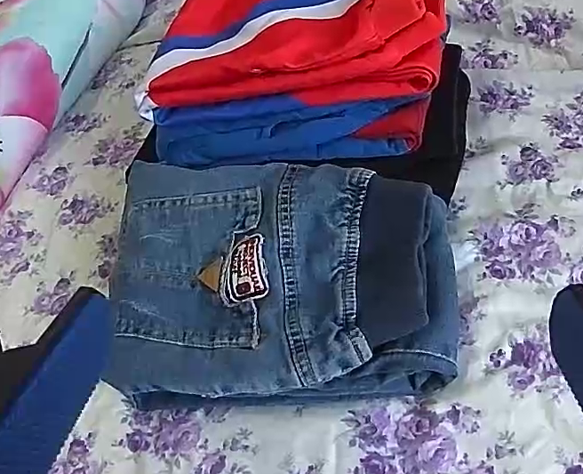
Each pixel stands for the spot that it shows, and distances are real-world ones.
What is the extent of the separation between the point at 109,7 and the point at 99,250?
367 mm

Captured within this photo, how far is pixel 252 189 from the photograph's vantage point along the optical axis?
0.37m

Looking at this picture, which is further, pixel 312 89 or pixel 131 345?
pixel 312 89

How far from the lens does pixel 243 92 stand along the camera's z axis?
0.36 m

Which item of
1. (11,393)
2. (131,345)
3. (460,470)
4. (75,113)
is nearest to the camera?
(11,393)

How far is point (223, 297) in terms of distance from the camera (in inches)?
13.40

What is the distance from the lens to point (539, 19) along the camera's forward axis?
1.548 feet

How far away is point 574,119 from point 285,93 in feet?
0.92

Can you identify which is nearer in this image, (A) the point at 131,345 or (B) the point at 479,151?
(A) the point at 131,345

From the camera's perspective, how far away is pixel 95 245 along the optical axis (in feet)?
1.56

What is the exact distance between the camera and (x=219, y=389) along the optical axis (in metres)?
0.30

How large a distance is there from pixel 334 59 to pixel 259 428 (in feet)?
0.79

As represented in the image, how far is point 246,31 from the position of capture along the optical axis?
0.39 m

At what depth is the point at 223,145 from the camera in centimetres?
40.0

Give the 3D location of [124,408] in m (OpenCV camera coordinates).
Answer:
(-0.117, 0.124, 0.363)

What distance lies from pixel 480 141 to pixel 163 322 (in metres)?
0.31

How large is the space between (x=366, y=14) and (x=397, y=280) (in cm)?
17.5

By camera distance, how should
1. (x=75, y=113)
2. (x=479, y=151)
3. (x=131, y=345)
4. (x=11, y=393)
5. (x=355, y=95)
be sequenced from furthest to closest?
(x=75, y=113) → (x=479, y=151) → (x=355, y=95) → (x=131, y=345) → (x=11, y=393)

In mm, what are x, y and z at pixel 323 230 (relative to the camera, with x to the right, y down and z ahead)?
(20, -4, 339)

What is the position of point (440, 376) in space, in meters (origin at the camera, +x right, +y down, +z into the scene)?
(0.091, 0.090, 0.330)

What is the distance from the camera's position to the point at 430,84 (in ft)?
1.14

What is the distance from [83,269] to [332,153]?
245 millimetres

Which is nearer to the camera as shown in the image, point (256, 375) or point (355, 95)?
point (256, 375)
